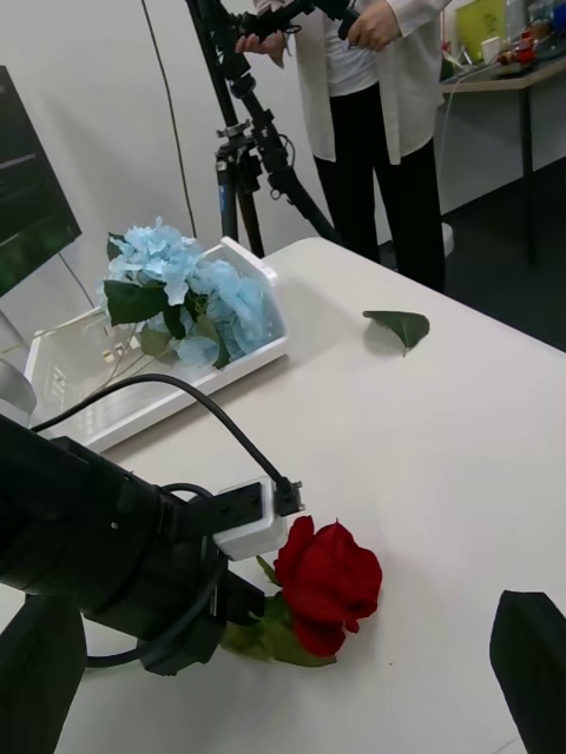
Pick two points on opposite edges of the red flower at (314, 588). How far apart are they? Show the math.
Physical span ≈ 6.7 cm
Edges: (292, 614), (355, 543)
Span in pixels = √((355 − 292)² + (614 − 543)²) = 95 px
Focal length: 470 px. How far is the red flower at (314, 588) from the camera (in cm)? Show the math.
Depth = focal length × physical span ÷ span in pixels = 470 × 6.7 ÷ 95 = 33.1 cm
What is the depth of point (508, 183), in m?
2.599
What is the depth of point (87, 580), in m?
0.256
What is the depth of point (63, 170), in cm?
198.1
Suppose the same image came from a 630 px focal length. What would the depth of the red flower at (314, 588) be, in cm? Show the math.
Depth = focal length × physical span ÷ span in pixels = 630 × 6.7 ÷ 95 = 44.4 cm
